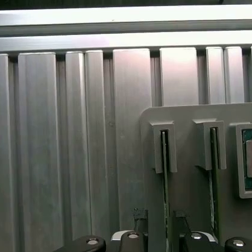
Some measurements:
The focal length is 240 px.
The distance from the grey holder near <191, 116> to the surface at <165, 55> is 56 millimetres.
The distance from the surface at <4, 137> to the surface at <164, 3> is 1053 millimetres.
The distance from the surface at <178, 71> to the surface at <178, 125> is 46 millimetres.
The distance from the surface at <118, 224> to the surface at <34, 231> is 70 millimetres.
